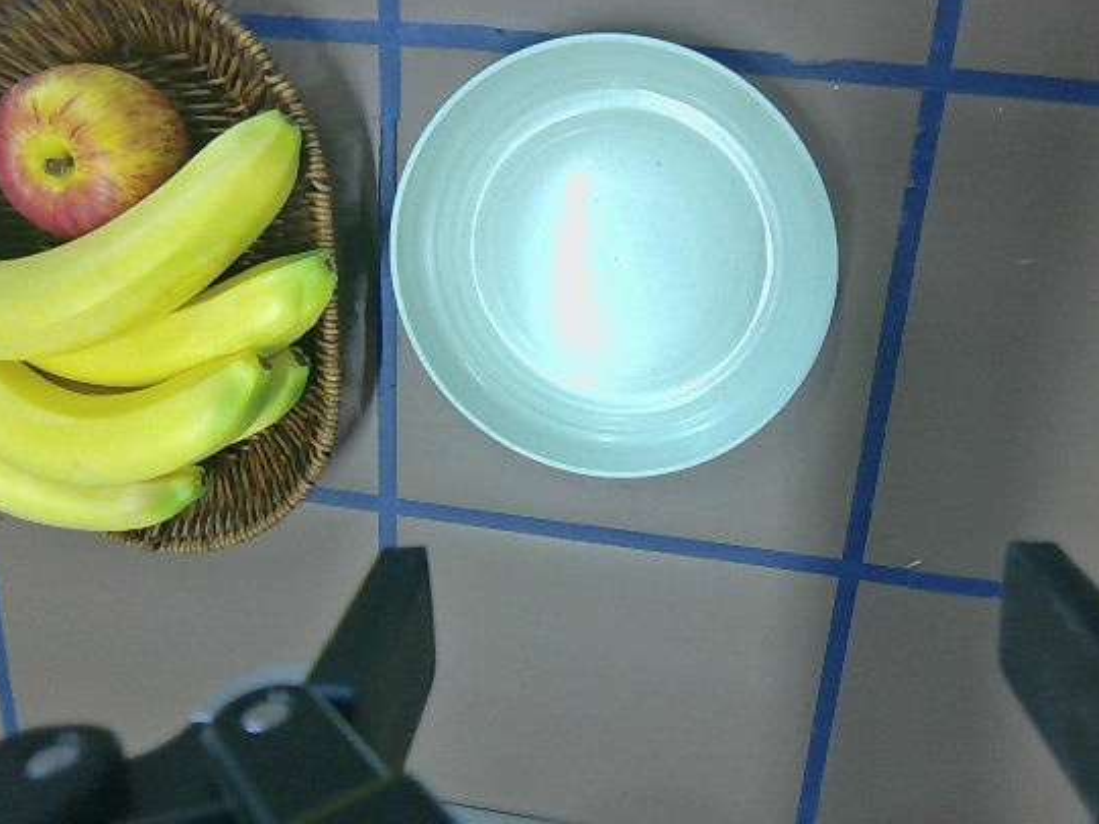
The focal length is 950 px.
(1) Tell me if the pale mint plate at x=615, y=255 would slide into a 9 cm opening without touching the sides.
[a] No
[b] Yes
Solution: [a] No
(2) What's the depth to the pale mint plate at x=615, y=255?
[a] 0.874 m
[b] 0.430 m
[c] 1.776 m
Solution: [b] 0.430 m
